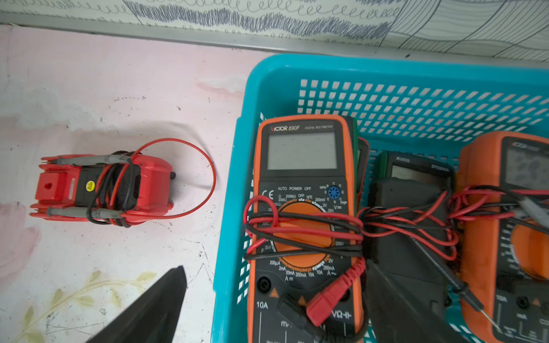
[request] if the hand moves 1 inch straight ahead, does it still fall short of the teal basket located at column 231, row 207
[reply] yes
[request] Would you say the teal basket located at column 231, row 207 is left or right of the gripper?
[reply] left
